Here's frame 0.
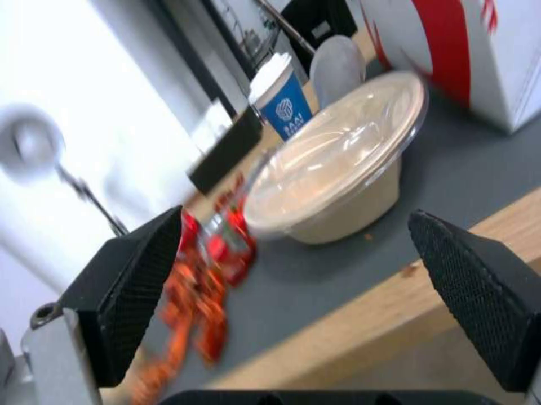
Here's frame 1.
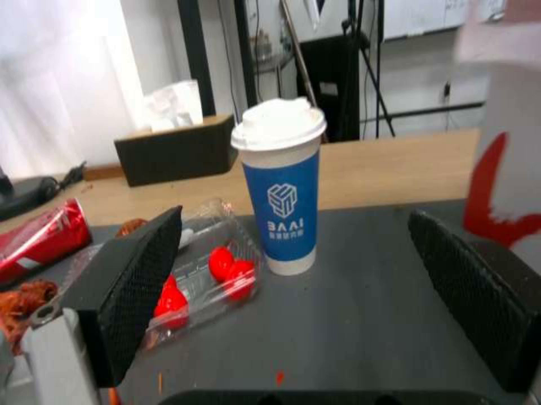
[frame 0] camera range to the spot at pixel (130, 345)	3.1 inches
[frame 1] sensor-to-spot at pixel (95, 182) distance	25.1 inches
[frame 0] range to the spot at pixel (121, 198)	38.9 inches
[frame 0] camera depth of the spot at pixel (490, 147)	8.0 inches
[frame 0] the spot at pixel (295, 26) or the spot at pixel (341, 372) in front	The spot at pixel (341, 372)
